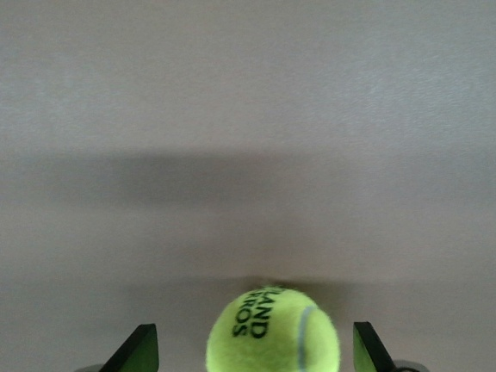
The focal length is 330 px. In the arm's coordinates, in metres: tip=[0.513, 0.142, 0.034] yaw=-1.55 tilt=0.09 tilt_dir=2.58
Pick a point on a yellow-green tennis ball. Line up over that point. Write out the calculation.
Yellow-green tennis ball: at (274, 353)
Where the gripper would land: (255, 329)
Offset right in the image ≈ 0.010 m
Offset up in the image ≈ 0.000 m
Image right, in the arm's axes = (cos(yaw), sin(yaw)) = (cos(-1.55), sin(-1.55)) = (0.021, -1.000)
Image up, in the arm's axes = (-sin(yaw), cos(yaw)) = (1.000, 0.021)
Move = offset right * image right + offset up * image up = 0.010 * (0.021, -1.000) + 0.000 * (1.000, 0.021) = (0.000, -0.010) m
Goal = tip + move = (0.513, 0.142) + (0.000, -0.010) = (0.513, 0.132) m
Length of the move = sqrt(0.000^2 + (-0.010)^2) = 0.010 m
Lined up before moving (within 0.02 m)? 0.010 < 0.02, so yes
